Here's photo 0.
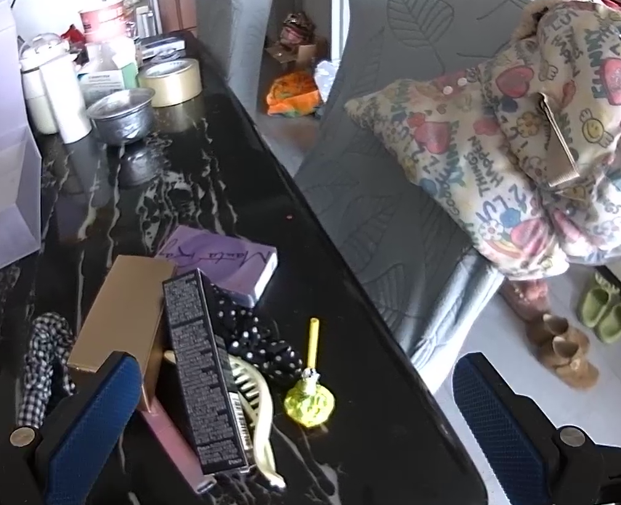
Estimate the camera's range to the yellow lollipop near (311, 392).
It's 7.5 inches away.
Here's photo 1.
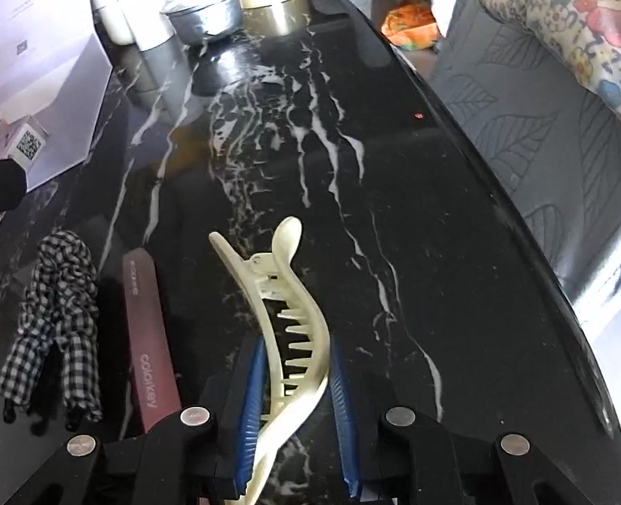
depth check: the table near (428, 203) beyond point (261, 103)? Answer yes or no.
no
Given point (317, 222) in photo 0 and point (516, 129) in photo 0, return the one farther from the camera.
Point (317, 222) in photo 0 is more distant.
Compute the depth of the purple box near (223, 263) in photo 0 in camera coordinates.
10.8 inches or so.
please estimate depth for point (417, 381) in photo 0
That's 9.0 inches.
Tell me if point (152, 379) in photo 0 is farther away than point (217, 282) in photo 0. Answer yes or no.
no
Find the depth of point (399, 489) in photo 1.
It's roughly 2.5 inches from the lens.
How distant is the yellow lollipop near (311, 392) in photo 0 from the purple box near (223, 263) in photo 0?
Roughly 4.9 inches in a straight line.
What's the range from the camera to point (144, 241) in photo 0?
12.4 inches, roughly.
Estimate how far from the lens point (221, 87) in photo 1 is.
About 11.2 inches from the camera.
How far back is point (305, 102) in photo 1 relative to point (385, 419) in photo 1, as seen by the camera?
6.7 inches more distance.
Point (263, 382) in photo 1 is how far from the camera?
3.8 inches.
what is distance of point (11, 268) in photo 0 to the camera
Depth: 11.4 inches.
